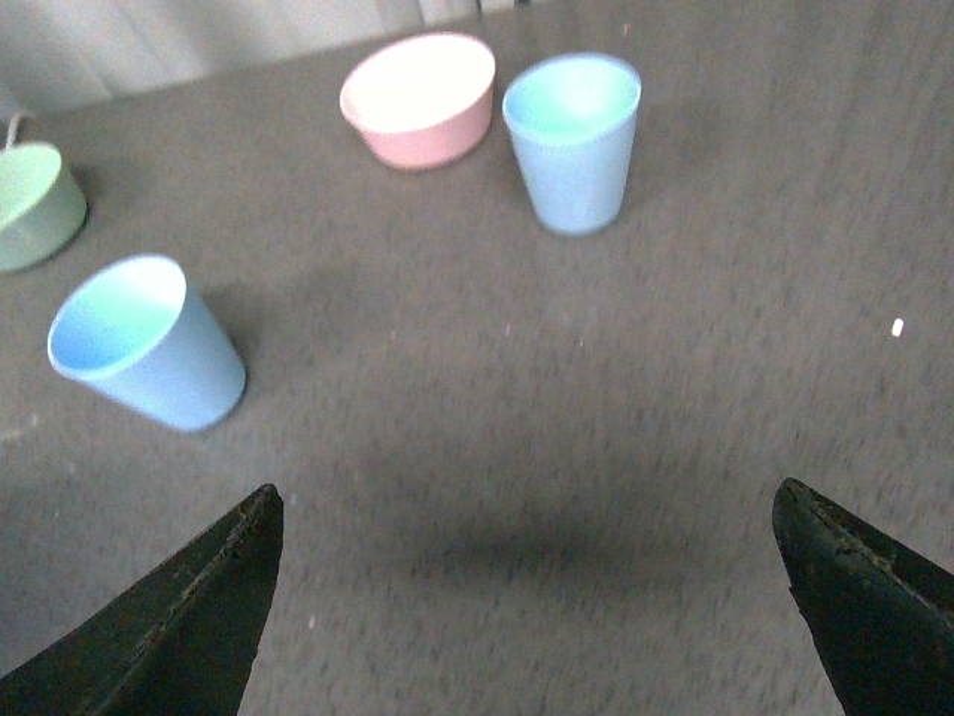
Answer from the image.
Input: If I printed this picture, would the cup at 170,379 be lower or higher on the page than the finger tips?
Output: higher
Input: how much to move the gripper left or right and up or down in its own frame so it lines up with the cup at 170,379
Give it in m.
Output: left 0.165, down 0.087
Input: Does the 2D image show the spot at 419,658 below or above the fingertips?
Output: below
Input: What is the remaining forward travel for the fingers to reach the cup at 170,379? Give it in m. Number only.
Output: 0.180
